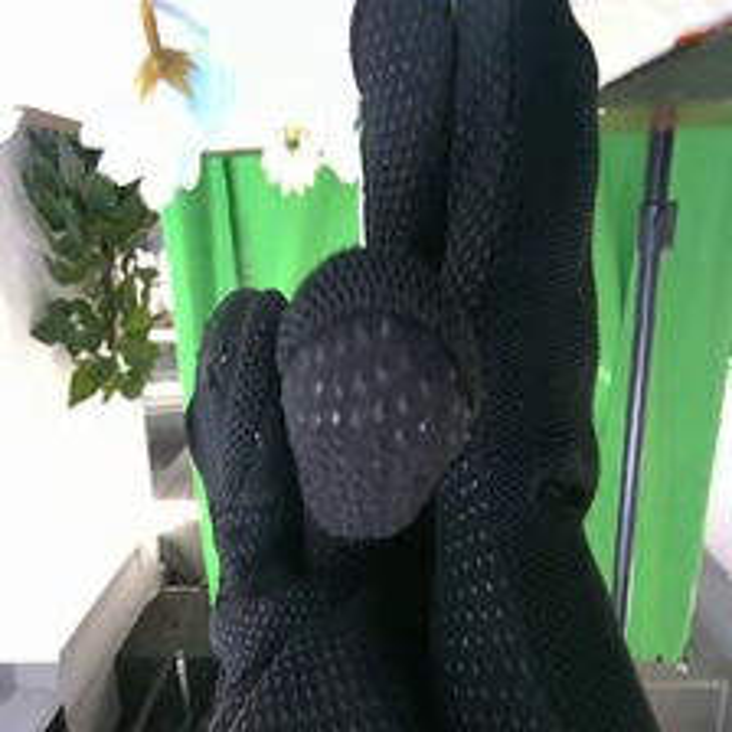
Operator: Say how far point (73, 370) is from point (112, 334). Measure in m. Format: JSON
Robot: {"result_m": 0.20}
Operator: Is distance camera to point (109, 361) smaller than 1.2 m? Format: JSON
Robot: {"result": false}
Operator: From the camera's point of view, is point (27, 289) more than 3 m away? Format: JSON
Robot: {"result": false}
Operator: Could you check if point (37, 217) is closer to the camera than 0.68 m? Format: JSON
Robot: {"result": false}
